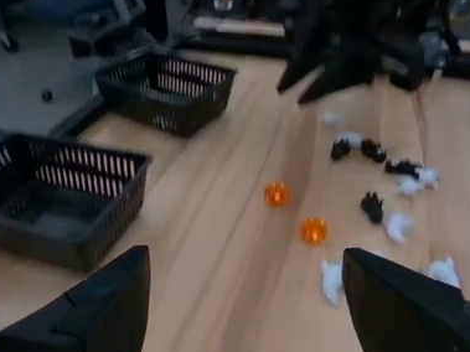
1. How far does the arm still need to advance before the fingertips are even with the black slotted bin at (x=42, y=197)? Use cm.
27.0
2. What lateral offset separates the black slotted bin at (x=42, y=197) from the gripper's fingertips? Use cm.
left: 19.2
3. What is the separation between the fingertips and the tiny orange pumpkin trinket at (x=313, y=226)? Use cm.
23.9
